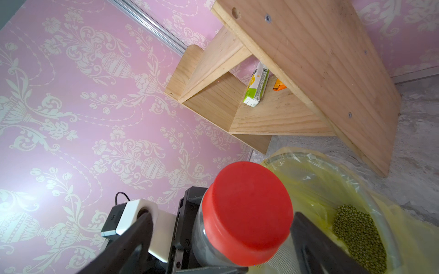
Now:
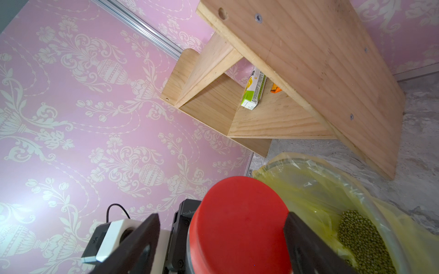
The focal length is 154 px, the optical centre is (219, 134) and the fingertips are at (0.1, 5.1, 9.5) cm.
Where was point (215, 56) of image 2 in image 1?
[223, 53]
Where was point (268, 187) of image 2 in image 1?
[272, 173]
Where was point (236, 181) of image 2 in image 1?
[243, 166]
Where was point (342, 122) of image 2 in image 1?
[341, 120]
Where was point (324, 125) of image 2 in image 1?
[324, 122]
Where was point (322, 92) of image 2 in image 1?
[324, 90]
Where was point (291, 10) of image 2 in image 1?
[298, 12]
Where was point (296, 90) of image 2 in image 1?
[299, 88]
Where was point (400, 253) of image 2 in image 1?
[393, 243]
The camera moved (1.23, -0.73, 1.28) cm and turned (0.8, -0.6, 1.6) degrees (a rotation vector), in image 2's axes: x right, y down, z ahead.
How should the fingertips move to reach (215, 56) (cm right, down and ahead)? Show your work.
In image 1: (223, 53)
Lens distortion: small
Without the rotation = (223, 53) rotated by (-0.8, 0.6, -1.6) degrees = (222, 56)
Disparity in x = 222 - 215 = 7 px, too small to triangulate
Depth ≈ 24.4 cm
Right of the camera ≈ -0.6 cm
Down from the camera ≈ -11.5 cm
Offset = (right, down, depth) - fingertips = (-0.6, -11.5, 24.4) - (0.1, 5.1, 9.5) = (-0.7, -16.6, 14.9) cm
Between the fingers? no
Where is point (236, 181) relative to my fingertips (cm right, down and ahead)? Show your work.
In image 1: (243, 166)
Lens distortion: small
Without the rotation = (243, 166) rotated by (-0.8, 0.6, -1.6) degrees = (246, 168)
Disparity in y = 168 - 181 = -13 px
Pixels from centre = 168 - 134 = 34 px
Depth = (focal length * move down - pixels from centre * move ahead) / disparity = (154 * (-0.73) - 34 * 1.28) / (-13) = (-112.42 - 43.52) / (-13) = -155.94 / (-13) = 12.0 cm
Right of the camera ≈ 1.3 cm
Down from the camera ≈ 3.4 cm
Offset = (right, down, depth) - fingertips = (1.3, 3.4, 12.0) - (0.1, 5.1, 9.5) = (1.2, -1.7, 2.5) cm
Between the fingers? no
